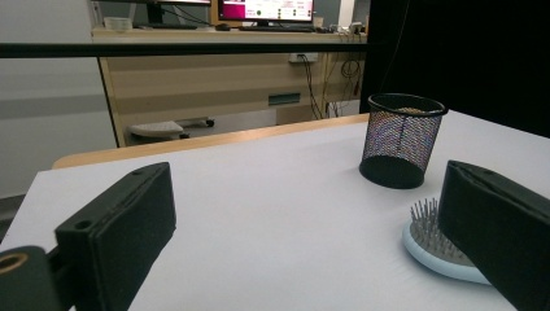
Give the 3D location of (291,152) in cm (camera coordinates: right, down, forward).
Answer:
(2.4, -0.5, 43.4)

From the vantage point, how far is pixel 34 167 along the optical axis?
1.211 meters

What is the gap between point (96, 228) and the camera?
5.8 cm

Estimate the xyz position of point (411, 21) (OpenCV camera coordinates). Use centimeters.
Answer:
(67.1, -66.3, 138.0)

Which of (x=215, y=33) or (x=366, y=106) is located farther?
(x=366, y=106)

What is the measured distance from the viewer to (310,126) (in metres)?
0.597

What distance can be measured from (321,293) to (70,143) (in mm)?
1399

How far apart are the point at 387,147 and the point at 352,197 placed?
73 mm

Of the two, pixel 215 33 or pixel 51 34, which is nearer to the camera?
pixel 51 34

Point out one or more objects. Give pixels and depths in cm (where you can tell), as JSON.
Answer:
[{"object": "mesh cup", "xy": [404, 138]}, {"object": "hairbrush", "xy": [433, 250], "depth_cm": 22.9}]

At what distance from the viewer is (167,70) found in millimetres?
1323

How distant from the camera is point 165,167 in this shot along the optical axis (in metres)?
0.087

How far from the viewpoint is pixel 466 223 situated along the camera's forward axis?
8.1cm

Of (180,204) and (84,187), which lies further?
(84,187)

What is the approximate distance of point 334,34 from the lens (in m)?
1.646

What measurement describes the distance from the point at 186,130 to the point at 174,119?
743mm

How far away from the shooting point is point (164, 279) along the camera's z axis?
214mm

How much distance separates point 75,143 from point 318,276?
4.541 feet
